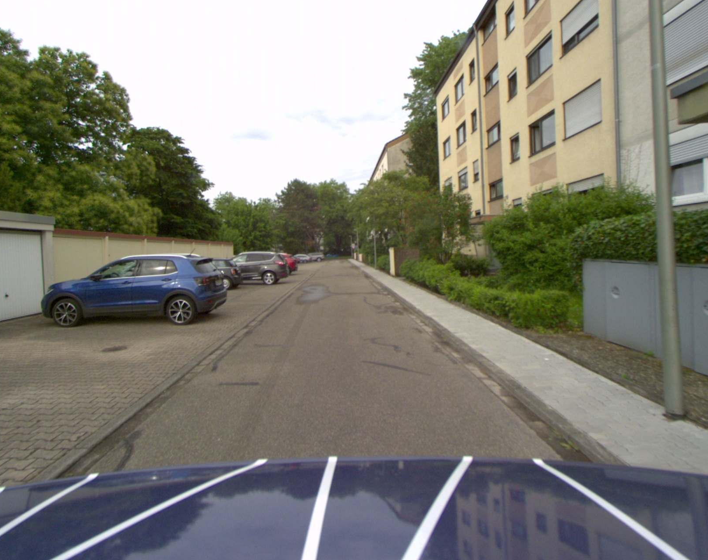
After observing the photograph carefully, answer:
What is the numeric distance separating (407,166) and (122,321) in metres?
30.6

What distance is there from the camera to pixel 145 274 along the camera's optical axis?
8.75m

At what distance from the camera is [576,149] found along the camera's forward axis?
42.2ft

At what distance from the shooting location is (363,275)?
2693cm

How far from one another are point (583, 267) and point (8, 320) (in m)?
12.3

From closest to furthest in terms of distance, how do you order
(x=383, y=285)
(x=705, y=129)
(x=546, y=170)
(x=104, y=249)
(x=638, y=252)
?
(x=705, y=129)
(x=638, y=252)
(x=104, y=249)
(x=546, y=170)
(x=383, y=285)

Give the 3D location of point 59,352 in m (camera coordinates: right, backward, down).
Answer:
(-5.39, -7.10, 1.30)

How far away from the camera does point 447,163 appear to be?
2762 centimetres

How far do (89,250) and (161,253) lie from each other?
17.5 ft

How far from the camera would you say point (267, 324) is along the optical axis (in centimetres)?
935

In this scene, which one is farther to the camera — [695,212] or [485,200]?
[485,200]

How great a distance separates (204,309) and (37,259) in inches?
222

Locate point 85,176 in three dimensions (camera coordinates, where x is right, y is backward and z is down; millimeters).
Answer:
(-13200, -18691, -5096)

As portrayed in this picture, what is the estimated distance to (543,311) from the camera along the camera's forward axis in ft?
20.8

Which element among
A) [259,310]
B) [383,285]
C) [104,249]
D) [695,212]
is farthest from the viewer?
[383,285]

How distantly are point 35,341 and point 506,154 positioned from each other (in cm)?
1816

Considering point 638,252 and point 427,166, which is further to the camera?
point 427,166

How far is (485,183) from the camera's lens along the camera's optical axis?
20761mm

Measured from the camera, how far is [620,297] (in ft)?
17.0

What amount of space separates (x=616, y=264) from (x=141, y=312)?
28.6 feet

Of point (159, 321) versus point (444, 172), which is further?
point (444, 172)

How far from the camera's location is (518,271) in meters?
9.49

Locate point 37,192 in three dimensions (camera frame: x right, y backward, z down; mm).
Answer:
(-14007, -16767, -3860)
